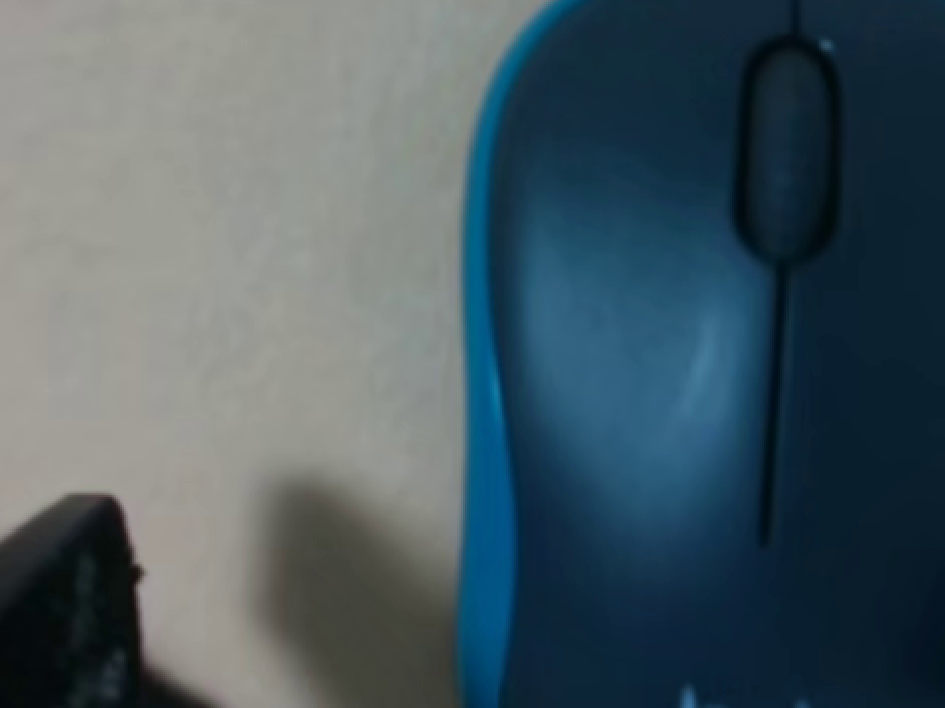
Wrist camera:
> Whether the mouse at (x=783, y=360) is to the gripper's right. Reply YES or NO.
YES
